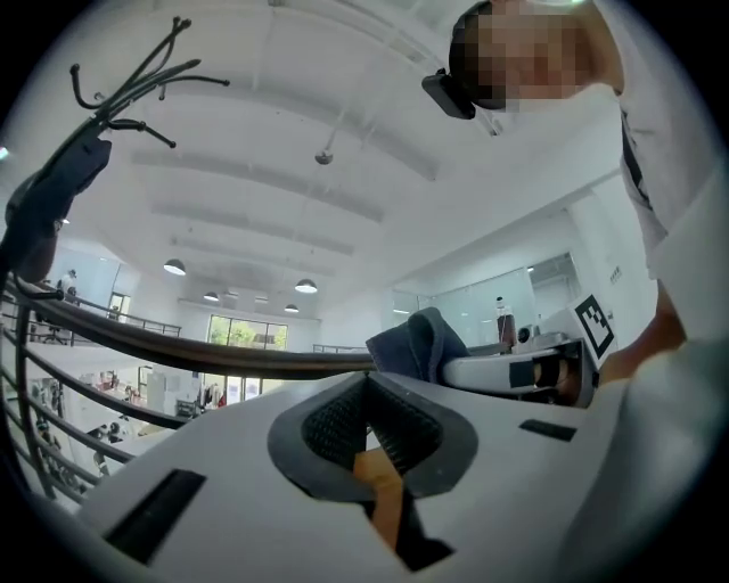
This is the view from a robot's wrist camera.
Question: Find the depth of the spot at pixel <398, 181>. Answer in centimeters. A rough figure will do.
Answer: Roughly 343 cm from the viewpoint.

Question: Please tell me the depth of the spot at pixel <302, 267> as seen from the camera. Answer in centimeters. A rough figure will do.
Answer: Maybe 655 cm.

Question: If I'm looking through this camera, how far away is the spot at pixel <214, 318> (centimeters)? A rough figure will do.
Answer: The spot at pixel <214, 318> sits about 692 cm away.

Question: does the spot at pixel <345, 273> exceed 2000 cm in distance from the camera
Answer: no

